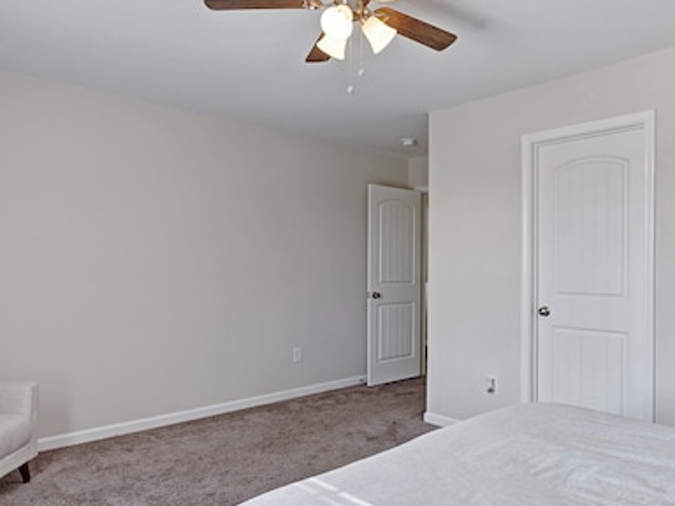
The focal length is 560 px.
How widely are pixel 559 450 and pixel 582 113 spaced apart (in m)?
2.34

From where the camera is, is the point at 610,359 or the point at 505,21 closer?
the point at 505,21

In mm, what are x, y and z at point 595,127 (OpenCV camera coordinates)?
(1522, -741, 3166)

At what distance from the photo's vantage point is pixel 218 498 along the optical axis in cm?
286

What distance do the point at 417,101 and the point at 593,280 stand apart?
1.69 m

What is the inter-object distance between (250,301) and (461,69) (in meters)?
2.54

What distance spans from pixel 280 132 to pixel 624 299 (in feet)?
10.2

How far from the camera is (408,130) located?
470 cm

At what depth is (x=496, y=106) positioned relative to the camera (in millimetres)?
3700

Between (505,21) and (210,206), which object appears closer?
(505,21)

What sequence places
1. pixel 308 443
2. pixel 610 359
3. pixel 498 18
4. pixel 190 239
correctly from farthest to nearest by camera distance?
pixel 190 239 > pixel 308 443 > pixel 610 359 > pixel 498 18

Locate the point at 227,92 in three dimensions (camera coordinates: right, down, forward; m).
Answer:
(-0.72, -1.08, 3.84)

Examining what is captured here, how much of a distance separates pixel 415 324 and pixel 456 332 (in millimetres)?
1925

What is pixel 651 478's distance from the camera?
1.35 m

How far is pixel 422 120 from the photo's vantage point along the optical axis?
14.2ft

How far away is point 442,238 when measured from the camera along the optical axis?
13.2 ft

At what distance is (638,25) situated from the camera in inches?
101

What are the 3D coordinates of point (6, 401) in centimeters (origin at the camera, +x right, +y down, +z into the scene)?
(-175, 80, 315)

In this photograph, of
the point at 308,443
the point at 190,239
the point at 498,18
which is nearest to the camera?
the point at 498,18

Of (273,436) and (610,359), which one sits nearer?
(610,359)

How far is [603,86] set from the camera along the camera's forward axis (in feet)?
10.3

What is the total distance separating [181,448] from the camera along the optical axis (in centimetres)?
365

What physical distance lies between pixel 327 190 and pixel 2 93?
257 centimetres
